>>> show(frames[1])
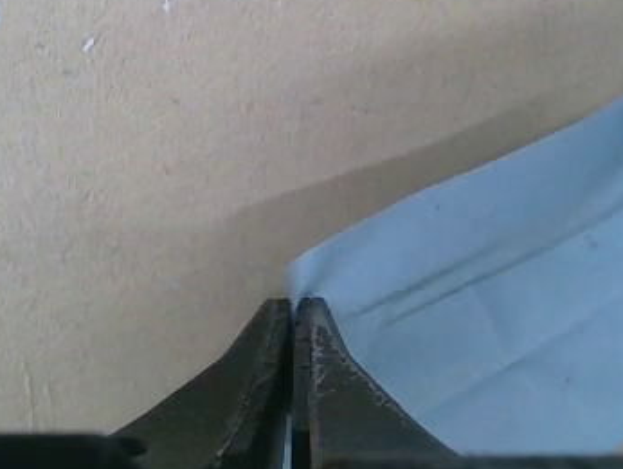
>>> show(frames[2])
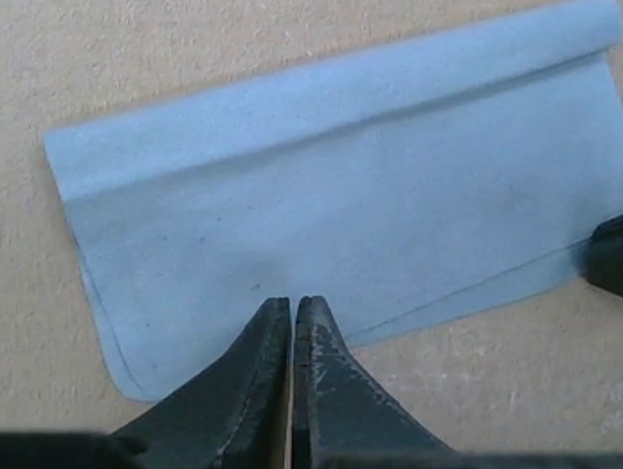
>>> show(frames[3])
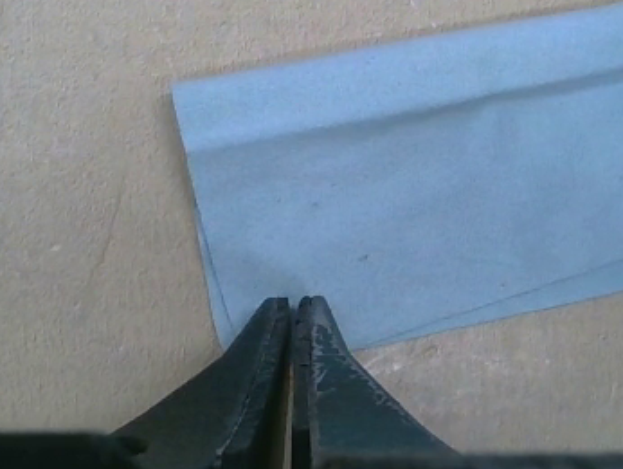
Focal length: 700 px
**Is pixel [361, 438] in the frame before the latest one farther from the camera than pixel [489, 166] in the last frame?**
No

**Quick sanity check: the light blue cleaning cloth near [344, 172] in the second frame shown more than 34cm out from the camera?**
No

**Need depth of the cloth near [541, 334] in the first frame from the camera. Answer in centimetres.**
18.8cm

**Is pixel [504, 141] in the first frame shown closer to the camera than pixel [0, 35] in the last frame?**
No

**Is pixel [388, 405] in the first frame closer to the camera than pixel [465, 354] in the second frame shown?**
Yes

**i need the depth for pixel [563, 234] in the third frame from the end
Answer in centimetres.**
18.5cm

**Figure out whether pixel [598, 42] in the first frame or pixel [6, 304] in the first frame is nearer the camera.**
Pixel [6, 304] in the first frame

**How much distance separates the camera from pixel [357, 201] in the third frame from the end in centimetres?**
17.5cm

